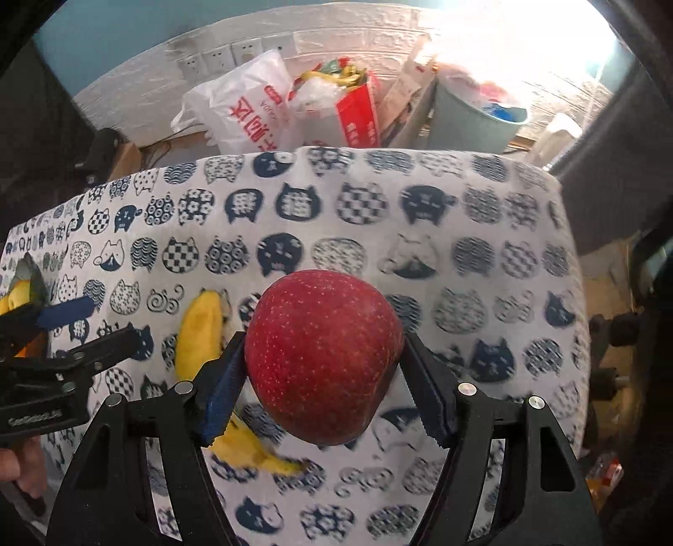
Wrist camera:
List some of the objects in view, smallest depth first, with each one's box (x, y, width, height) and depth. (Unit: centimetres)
yellow banana: [175, 291, 127, 184], 17.3 cm
white plastic bag: [290, 77, 57, 35], 42.5 cm
light blue trash bin: [426, 81, 102, 72], 45.8 cm
red paper bag: [295, 71, 85, 77], 48.6 cm
white plastic bag: [171, 50, 132, 104], 51.4 cm
cardboard box: [377, 34, 59, 114], 52.2 cm

